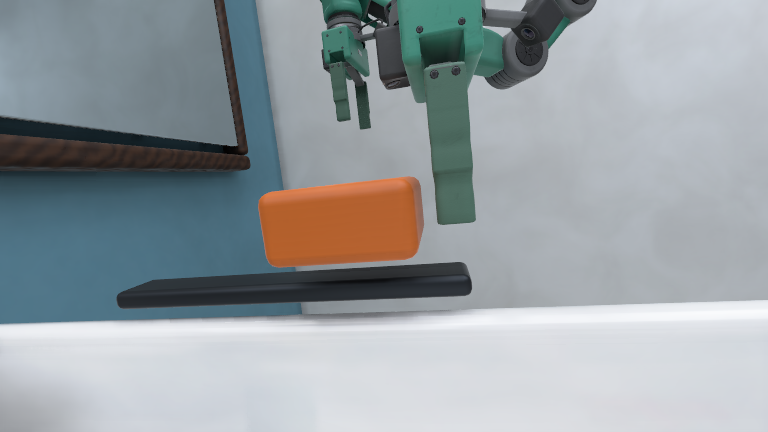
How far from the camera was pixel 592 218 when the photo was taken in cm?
146.9

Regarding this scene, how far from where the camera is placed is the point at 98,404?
0.227m

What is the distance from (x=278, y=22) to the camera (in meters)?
1.590

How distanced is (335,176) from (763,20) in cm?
194.4

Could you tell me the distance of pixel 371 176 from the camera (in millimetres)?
1620

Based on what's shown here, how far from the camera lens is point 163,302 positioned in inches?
8.73

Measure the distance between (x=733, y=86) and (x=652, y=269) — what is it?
0.843 m

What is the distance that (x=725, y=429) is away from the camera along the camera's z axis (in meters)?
0.156

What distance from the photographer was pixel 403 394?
184mm

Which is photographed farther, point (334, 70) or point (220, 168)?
point (220, 168)

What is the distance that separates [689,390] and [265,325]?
237 millimetres

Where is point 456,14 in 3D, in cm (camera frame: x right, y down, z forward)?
(4.1, -11.5, 17.5)

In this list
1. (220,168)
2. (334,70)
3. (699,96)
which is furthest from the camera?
(699,96)

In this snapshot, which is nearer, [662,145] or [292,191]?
[292,191]

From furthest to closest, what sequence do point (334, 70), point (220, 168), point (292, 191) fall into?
point (220, 168)
point (334, 70)
point (292, 191)

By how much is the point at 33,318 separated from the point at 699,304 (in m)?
1.022

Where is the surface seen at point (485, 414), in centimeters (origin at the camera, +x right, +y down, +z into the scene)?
(5.8, 11.4, 17.7)

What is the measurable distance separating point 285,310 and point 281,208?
5.257 ft

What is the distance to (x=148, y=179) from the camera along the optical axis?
917 millimetres

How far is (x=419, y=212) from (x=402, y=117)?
1.448 metres

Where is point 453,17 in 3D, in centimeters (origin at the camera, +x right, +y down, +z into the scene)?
(4.0, -11.3, 17.6)

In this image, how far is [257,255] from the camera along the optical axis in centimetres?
141.9

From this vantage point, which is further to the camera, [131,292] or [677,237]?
[677,237]
